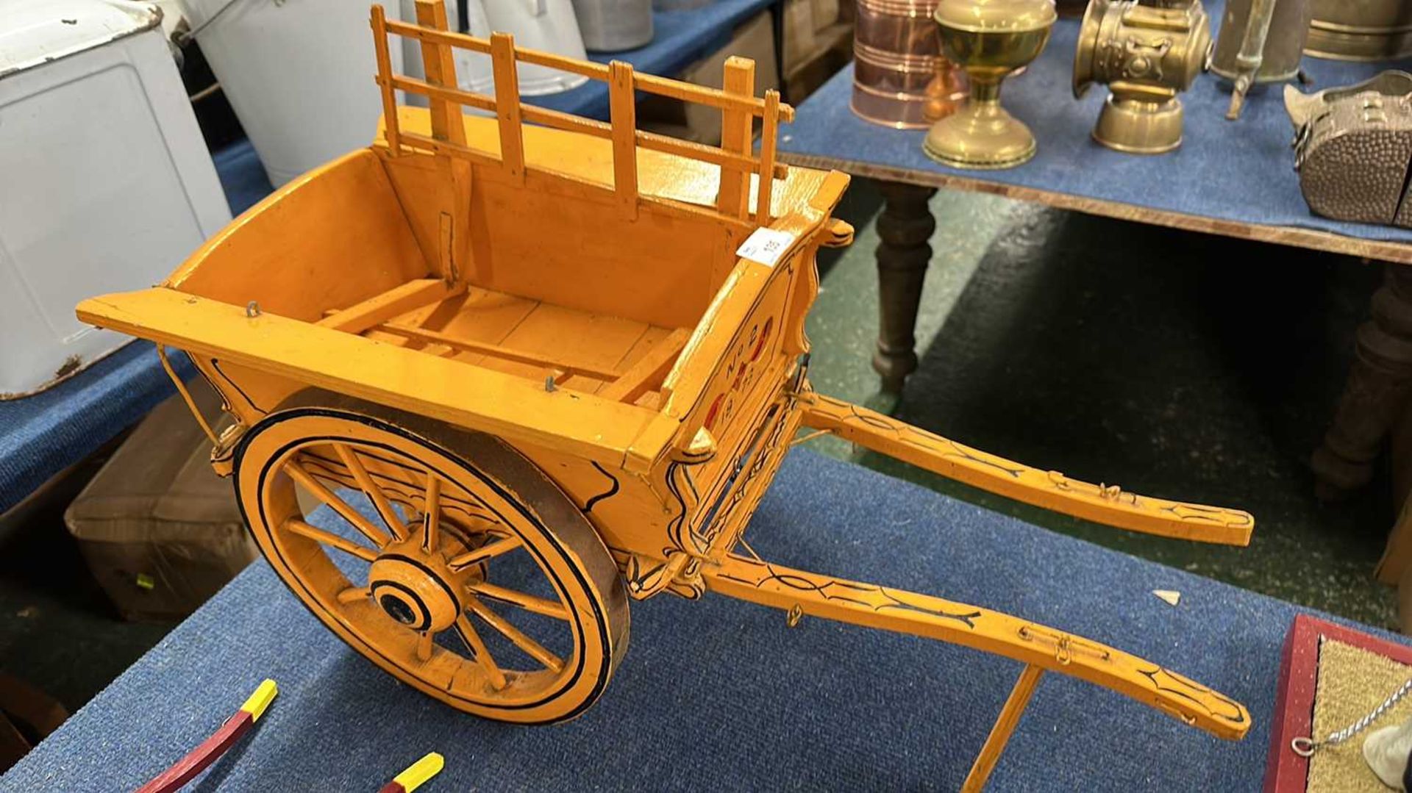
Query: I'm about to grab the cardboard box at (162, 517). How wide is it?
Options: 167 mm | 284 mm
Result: 284 mm
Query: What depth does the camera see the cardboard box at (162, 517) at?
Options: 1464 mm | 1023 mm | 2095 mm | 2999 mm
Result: 1464 mm
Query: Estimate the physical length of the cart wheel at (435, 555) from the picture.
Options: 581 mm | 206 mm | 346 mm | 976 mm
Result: 346 mm
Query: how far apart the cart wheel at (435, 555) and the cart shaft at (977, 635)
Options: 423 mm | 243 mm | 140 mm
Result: 423 mm
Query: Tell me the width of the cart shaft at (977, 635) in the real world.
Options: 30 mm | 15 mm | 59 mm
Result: 30 mm
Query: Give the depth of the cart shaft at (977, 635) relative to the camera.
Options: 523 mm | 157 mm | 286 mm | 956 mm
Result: 956 mm
